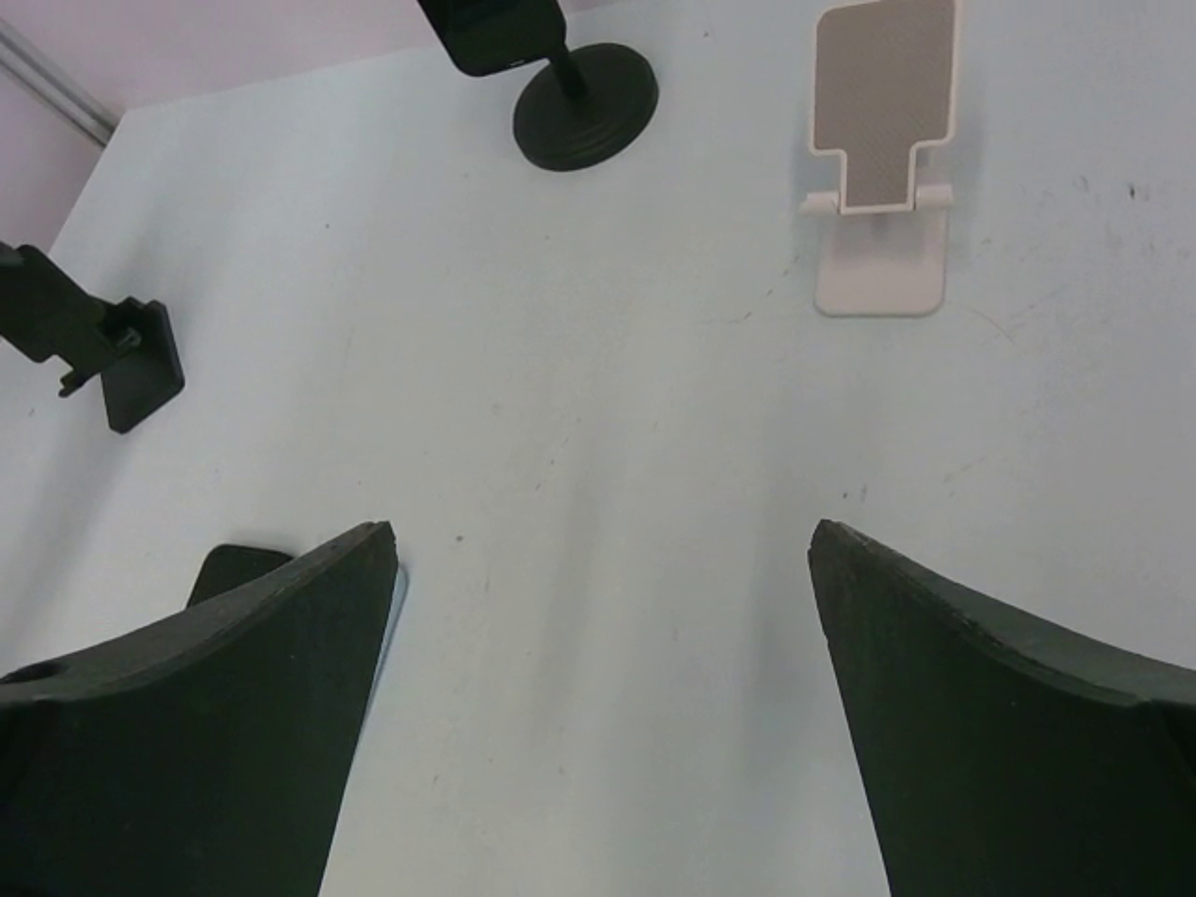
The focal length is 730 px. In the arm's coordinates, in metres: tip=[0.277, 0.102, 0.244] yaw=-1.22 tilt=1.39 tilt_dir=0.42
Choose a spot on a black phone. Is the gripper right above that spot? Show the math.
Black phone: at (488, 36)
Going straight down, the gripper lands at: (779, 706)
Error right in the image ≈ -0.107 m
Error up in the image ≈ 0.368 m
Image right, in the arm's axes = (cos(yaw), sin(yaw)) = (cos(-1.22), sin(-1.22)) = (0.344, -0.939)
Image up, in the arm's axes = (-sin(yaw), cos(yaw)) = (0.939, 0.344)
Move = error right * image right + error up * image up = -0.107 * (0.344, -0.939) + 0.368 * (0.939, 0.344) = (0.309, 0.227) m
Goal = tip + move = (0.277, 0.102) + (0.309, 0.227) = (0.586, 0.329) m
Distance to move = sqrt(0.309^2 + 0.227^2) = 0.383 m
Lined up (within 0.02 m)? 0.383 >= 0.02, so no
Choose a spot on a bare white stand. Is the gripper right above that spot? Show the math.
Bare white stand: at (886, 60)
Going straight down, the gripper lands at: (779, 706)
Error right in the image ≈ 0.098 m
Error up in the image ≈ 0.260 m
Image right, in the arm's axes = (cos(yaw), sin(yaw)) = (cos(-1.22), sin(-1.22)) = (0.344, -0.939)
Image up, in the arm's axes = (-sin(yaw), cos(yaw)) = (0.939, 0.344)
Move = error right * image right + error up * image up = 0.098 * (0.344, -0.939) + 0.260 * (0.939, 0.344) = (0.278, -0.003) m
Goal = tip + move = (0.277, 0.102) + (0.278, -0.003) = (0.555, 0.099) m
Distance to move = sqrt(0.278^2 + (-0.003)^2) = 0.278 m
Lined up (within 0.02 m)? 0.278 >= 0.02, so no
